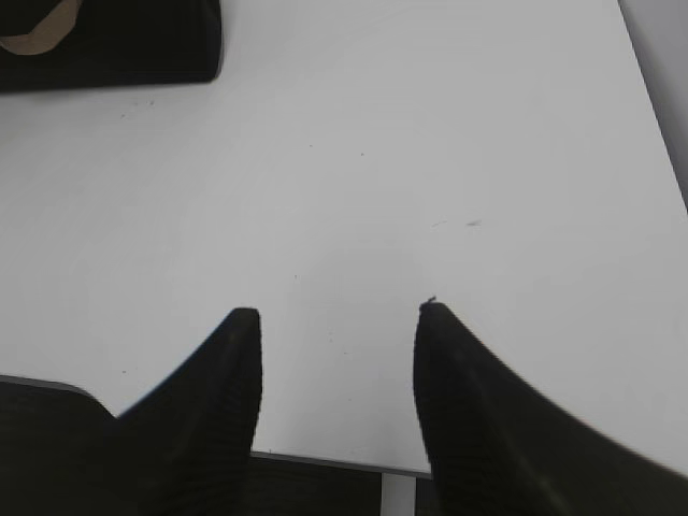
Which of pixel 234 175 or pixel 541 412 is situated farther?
pixel 234 175

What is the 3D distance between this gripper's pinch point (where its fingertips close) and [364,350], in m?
0.207

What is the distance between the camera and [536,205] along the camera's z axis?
15.43 inches

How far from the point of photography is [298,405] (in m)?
0.301

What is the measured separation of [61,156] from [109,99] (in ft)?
0.211

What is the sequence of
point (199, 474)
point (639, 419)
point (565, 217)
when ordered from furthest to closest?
point (565, 217) > point (639, 419) > point (199, 474)

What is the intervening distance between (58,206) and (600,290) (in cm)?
37.0

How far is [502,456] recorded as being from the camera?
0.067 metres

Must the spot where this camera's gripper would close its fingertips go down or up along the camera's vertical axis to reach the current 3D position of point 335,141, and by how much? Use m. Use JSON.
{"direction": "up", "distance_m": 0.102}

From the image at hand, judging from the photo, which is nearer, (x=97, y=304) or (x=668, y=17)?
(x=97, y=304)

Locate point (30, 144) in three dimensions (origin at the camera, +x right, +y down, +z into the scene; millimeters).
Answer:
(-233, -69, 393)

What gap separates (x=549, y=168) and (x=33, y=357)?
375 mm

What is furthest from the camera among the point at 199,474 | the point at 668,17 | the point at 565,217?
the point at 668,17

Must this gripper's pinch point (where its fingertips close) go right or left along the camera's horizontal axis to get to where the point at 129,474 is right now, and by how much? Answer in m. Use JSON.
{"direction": "left", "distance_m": 0.024}

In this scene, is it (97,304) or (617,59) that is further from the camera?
(617,59)

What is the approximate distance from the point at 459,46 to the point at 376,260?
0.805 ft

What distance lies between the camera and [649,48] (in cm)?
49.1

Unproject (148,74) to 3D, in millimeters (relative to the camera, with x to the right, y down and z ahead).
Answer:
(-162, -135, 437)

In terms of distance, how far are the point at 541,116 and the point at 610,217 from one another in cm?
10.8

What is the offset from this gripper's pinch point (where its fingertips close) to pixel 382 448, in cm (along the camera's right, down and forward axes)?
(2.1, 9.1, 17.1)

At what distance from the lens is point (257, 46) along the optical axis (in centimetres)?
46.9

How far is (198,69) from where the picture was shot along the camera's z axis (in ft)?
1.436

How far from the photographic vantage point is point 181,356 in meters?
0.313

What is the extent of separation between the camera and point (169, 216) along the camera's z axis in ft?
1.198

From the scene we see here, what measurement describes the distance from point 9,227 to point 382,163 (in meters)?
0.261

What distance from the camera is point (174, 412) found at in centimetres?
7.7

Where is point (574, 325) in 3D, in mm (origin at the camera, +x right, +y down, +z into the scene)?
(146, 55, 340)
